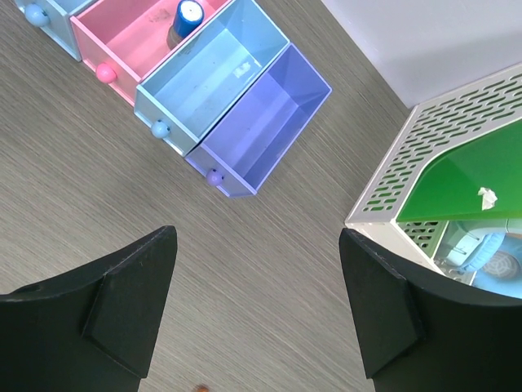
1. What is the separation between the fingertips and the pink bin located at (x=122, y=34)? (Unit: cm)
32.1
2. Relative to the gripper, how far over to the left or right is the purple-blue bin located at (x=240, y=153)? (Unit: cm) Use signs: + is right.
-2.6
3. depth of the purple-blue bin located at (x=240, y=153)
(Unit: cm)
39.8
